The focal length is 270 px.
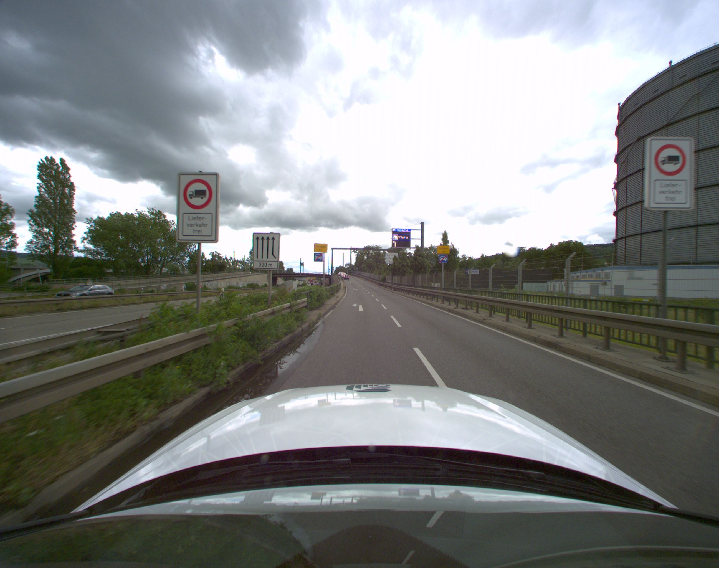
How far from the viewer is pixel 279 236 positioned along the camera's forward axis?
1379 cm

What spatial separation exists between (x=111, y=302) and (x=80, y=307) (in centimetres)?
261

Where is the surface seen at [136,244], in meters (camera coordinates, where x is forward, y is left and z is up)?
(51.97, 44.05, 7.27)

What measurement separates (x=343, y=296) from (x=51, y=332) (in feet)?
65.8

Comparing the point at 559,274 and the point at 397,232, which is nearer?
the point at 559,274

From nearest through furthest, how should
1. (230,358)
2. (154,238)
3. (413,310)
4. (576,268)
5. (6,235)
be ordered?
(230,358), (576,268), (413,310), (6,235), (154,238)

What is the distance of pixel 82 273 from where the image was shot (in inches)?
1897

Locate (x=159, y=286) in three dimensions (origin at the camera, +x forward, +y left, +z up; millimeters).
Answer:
(46343, 35237, -619)

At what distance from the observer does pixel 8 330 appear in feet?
30.5

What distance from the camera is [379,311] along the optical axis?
1454 cm

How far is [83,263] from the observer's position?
52406 mm

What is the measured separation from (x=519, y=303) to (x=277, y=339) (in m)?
7.51

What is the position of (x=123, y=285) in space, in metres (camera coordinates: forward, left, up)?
(46.73, 41.85, -0.48)

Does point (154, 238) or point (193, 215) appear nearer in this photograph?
point (193, 215)

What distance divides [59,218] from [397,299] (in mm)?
55167

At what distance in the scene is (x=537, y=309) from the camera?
787 cm

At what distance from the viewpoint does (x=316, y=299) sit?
1473cm

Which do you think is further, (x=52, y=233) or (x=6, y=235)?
(x=52, y=233)

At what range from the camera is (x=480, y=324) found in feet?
32.7

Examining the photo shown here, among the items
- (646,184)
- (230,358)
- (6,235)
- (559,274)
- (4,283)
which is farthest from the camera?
(4,283)

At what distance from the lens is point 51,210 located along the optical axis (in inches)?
1644

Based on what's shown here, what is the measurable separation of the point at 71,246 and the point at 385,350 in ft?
200

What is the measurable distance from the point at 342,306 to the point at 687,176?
606 inches
